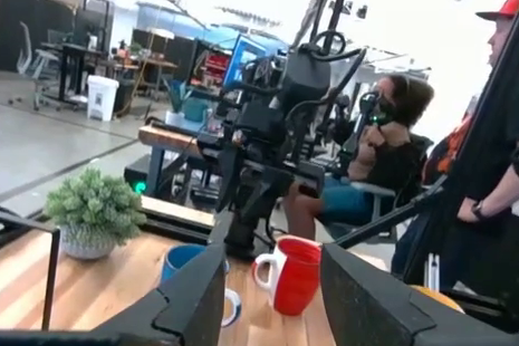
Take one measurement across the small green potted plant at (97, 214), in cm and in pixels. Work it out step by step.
Physical size ≈ 12.9 cm
Edge pixels: (79, 176), (113, 249)
Size in pixels = √((113 − 79)² + (249 − 176)²) = 81 px
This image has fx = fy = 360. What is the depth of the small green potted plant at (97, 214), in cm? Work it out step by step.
Depth = focal length × physical size ÷ size in pixels = 360 × 12.9 ÷ 81 = 57.3 cm
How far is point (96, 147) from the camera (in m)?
4.222
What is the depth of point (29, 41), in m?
4.999
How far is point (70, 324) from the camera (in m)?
0.456
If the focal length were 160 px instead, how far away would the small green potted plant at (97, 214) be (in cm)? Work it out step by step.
Depth = focal length × physical size ÷ size in pixels = 160 × 12.9 ÷ 81 = 25.5 cm
